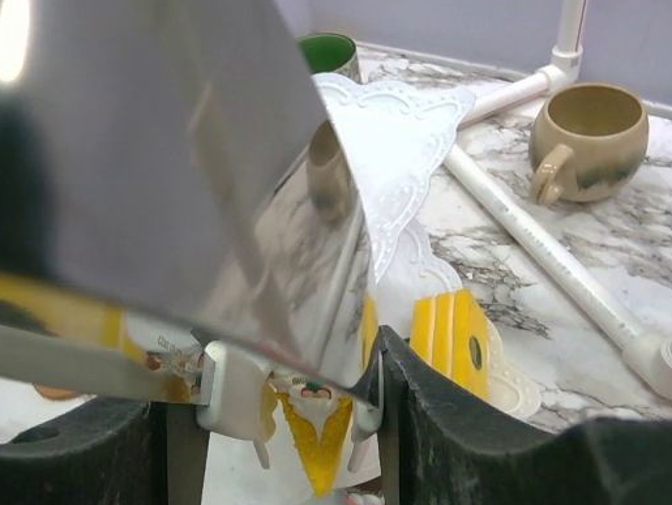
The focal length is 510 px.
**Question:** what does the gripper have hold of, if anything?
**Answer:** a white part of the big shiny metal object

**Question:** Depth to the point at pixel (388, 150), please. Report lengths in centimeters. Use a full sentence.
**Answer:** The point at pixel (388, 150) lies at roughly 22.3cm from the camera.

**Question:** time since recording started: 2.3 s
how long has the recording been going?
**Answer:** it's been going for 2.3 s.

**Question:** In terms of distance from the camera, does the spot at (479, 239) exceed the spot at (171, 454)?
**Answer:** Yes.

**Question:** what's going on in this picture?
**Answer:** a gripper with dark fingers is working over a marble-patterned surface with mugs, white pipes, lacy white mats and some yellow items, while a big shiny metal object blocks much of the view.

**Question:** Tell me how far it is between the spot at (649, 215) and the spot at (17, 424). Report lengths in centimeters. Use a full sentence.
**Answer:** The estimated distance from the spot at (17, 424) to the spot at (649, 215) is 62.8cm.

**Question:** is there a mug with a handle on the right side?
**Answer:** yes, there's a tan mug with a handle over there.

